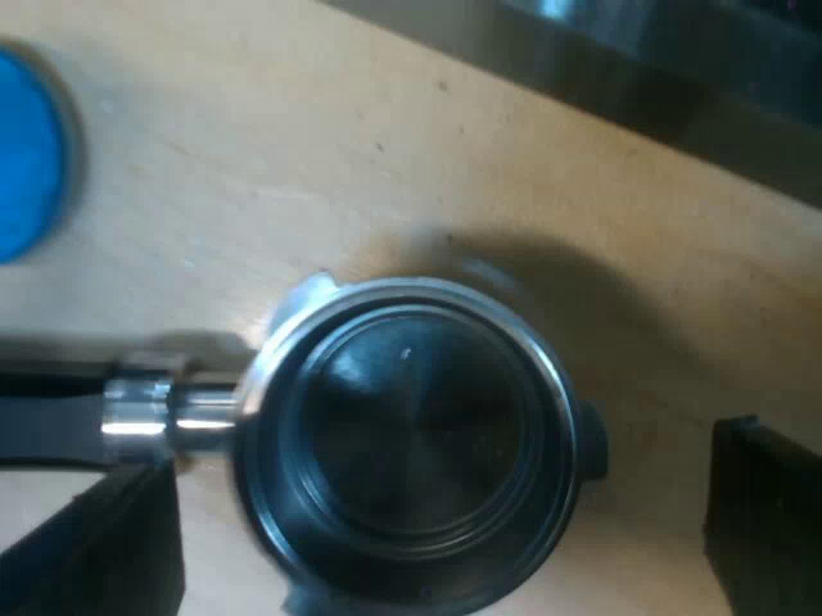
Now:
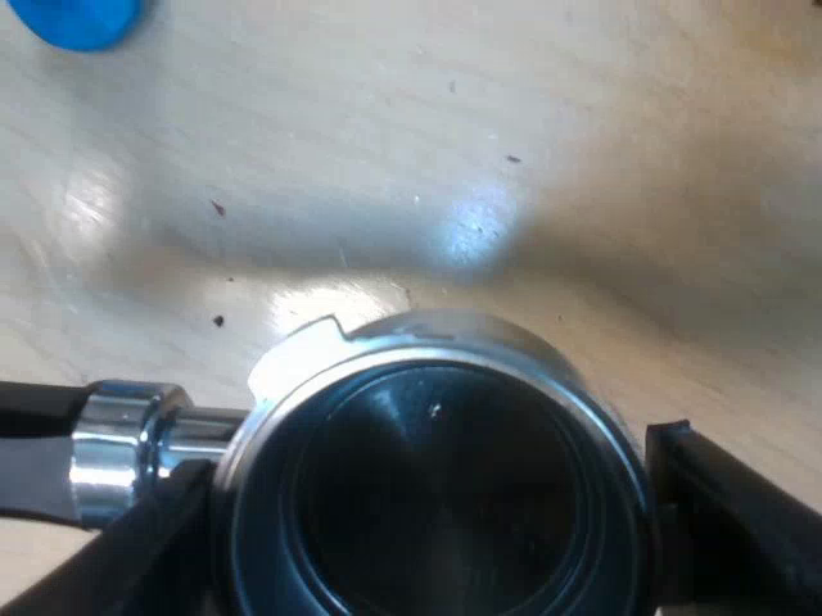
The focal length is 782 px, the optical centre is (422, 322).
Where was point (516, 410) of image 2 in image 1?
moved
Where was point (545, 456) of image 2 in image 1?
moved
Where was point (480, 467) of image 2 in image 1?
moved
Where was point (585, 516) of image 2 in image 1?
on the gripper
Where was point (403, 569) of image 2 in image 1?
moved
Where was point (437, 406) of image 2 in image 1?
moved
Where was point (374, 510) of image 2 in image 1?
moved
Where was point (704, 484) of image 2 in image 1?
on the gripper
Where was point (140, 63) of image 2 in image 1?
[23, 283]
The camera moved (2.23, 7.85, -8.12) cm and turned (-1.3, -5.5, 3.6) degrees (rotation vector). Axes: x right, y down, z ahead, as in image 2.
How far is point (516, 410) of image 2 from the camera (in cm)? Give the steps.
In image 1: it moved, so can't triangulate
Depth by eye ~ 12.0 cm
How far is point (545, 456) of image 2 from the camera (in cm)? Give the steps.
In image 1: it moved, so can't triangulate
Depth by eye ~ 12.0 cm
